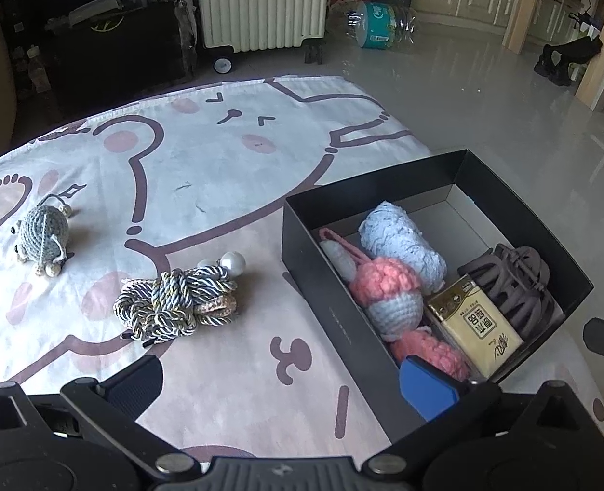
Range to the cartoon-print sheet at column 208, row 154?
Maybe 0.383 m.
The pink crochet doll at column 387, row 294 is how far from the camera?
0.215 m.
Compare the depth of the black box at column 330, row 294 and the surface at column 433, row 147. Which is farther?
I'd go with the surface at column 433, row 147.
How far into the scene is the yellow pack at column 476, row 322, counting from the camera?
About 0.239 m from the camera.
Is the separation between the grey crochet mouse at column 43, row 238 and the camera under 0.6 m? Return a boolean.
true
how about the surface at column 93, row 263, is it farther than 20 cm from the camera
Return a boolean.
true
